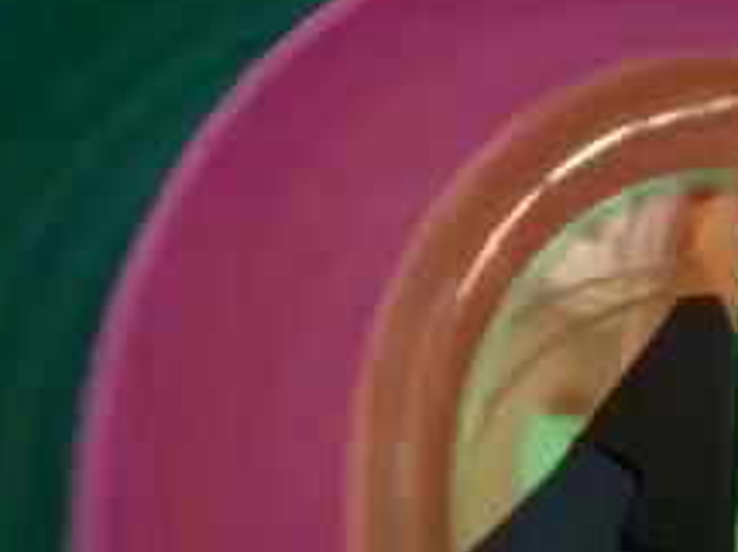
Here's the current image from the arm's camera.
From the camera, how far is the surface at x=499, y=207? Answer: 16.8 centimetres.
How far is the surface at x=389, y=66 located from the surface at x=547, y=176? Answer: 2.9 centimetres.
What's farther from the viewpoint: the surface at x=667, y=420 or the surface at x=389, y=66? Answer: The surface at x=389, y=66.
Depth of the surface at x=410, y=289 from the viewer? Answer: 16.1 centimetres.
What's the z-distance of the surface at x=581, y=492 from the camera? Answer: 6.7 centimetres.
What's the distance to the surface at x=681, y=221 from the camera position? Answer: 17.9 centimetres.
What is the distance between the camera and the surface at x=547, y=176? Answer: 17.1 centimetres.
